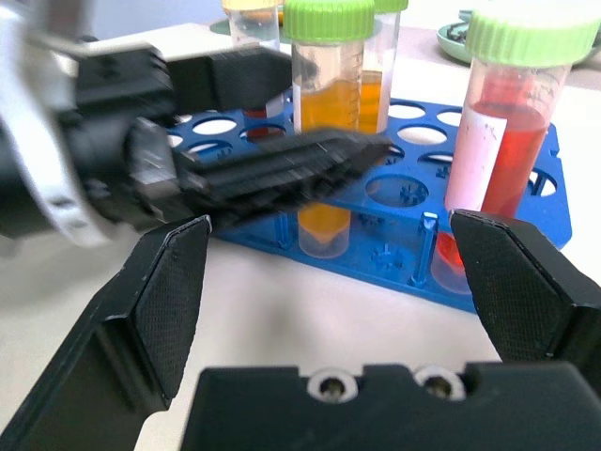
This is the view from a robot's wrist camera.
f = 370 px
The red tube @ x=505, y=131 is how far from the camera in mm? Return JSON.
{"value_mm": 120}
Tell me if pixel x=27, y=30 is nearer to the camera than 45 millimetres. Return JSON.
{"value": false}
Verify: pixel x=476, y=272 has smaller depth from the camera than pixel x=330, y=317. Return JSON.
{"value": true}
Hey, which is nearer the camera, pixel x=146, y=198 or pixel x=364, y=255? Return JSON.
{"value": "pixel x=146, y=198"}
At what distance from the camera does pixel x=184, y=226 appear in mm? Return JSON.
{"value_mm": 88}
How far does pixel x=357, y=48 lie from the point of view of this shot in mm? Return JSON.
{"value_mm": 133}
